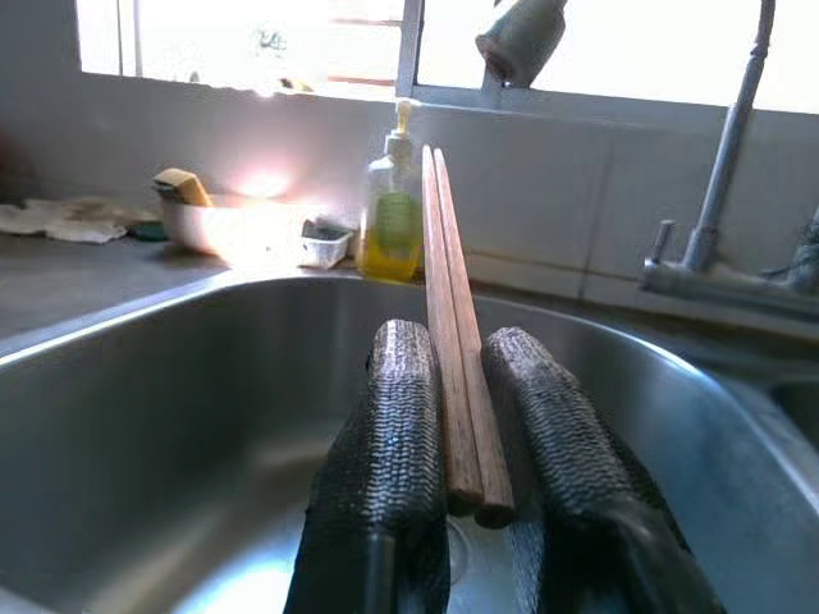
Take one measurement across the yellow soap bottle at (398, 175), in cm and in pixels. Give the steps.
Actual size ≈ 18.8 cm
Edges: (386, 279), (407, 100)
Size in pixels = √((407 - 386)² + (279 - 100)²) = 180 px
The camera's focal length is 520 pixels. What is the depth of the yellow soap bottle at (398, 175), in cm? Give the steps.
Depth = focal length × actual size / size in pixels = 520 × 18.8 / 180 = 54.3 cm
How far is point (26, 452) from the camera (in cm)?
30.9
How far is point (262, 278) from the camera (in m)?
0.524
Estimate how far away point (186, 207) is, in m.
0.561
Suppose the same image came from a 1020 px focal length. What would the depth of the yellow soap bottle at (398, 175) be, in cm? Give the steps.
Depth = focal length × actual size / size in pixels = 1020 × 18.8 / 180 = 106.5 cm
